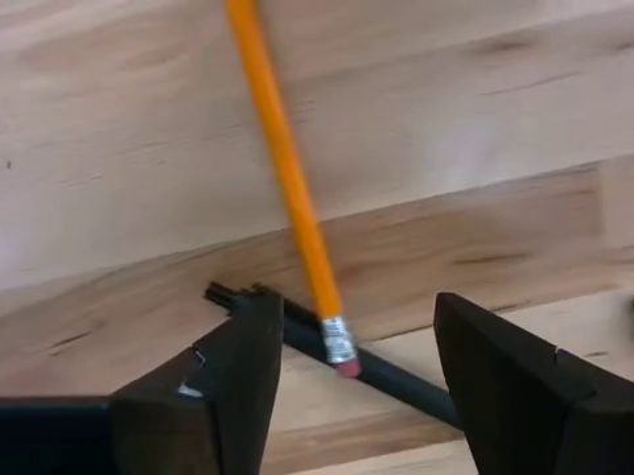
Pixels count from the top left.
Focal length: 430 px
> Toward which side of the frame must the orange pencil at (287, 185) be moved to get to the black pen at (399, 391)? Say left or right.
Right.
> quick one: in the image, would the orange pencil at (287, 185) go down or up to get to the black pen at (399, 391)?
Down.
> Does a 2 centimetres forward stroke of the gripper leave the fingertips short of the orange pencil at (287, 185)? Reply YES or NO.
YES.
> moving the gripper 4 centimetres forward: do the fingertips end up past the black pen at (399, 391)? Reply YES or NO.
YES.
